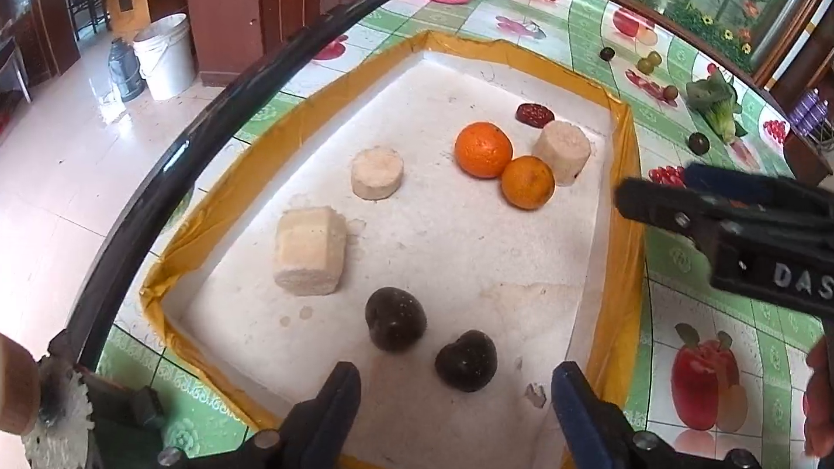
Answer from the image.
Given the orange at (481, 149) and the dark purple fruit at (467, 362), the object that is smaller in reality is the dark purple fruit.
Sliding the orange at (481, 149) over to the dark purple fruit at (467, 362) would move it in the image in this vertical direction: down.
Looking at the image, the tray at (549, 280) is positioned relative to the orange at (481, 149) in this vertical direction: down.
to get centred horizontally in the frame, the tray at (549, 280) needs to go left.
